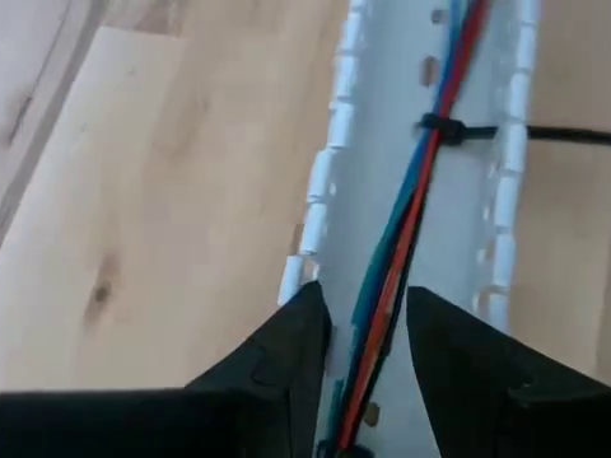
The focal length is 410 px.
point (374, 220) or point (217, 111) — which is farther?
point (217, 111)

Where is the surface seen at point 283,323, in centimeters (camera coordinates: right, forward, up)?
(-0.4, 8.1, -1.9)

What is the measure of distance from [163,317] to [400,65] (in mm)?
119

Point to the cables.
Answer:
(410, 191)

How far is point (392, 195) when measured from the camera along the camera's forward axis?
132 millimetres

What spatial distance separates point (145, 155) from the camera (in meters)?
0.16

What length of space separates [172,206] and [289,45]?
75 millimetres

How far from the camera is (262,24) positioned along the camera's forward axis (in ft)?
0.53

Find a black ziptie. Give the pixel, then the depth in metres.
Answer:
(442, 130), 0.132 metres

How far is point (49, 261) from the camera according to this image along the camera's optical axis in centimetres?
15.8

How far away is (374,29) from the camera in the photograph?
0.472 ft

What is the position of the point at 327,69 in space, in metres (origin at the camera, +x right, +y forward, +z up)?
(0.008, 0.152, 0.059)

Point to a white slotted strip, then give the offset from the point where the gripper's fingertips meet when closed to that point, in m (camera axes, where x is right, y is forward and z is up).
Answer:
[340,152], offset (-0.005, 0.024, 0.045)

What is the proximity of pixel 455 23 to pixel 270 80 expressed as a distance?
6.9 centimetres

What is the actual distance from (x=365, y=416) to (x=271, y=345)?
63 millimetres

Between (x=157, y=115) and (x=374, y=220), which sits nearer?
(x=374, y=220)

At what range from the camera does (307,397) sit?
0.249 ft

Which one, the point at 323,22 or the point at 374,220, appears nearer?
the point at 374,220

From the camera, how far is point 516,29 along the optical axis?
5.27 inches

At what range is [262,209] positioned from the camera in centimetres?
14.5
